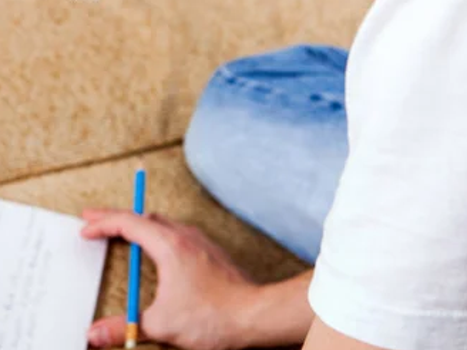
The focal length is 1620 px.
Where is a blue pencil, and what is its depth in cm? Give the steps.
Location: (134, 269)
Edges: (130, 347), (141, 168)
Span in pixels = √((141 − 130)² + (347 − 168)²) = 179 px
True span ≈ 14.5 cm
Distance = focal length × true span / span in pixels = 1620 × 14.5 / 179 = 131.2 cm
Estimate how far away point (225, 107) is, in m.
1.467
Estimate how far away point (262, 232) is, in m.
1.426
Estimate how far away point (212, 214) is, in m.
1.431
